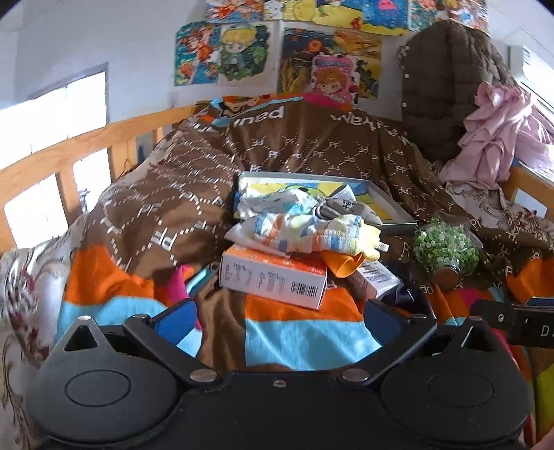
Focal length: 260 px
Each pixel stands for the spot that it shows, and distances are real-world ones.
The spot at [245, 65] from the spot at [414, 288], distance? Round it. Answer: My estimate is 128 cm.
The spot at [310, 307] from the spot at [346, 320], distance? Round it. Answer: My estimate is 5 cm.
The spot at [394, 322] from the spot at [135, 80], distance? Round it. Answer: My estimate is 165 cm.
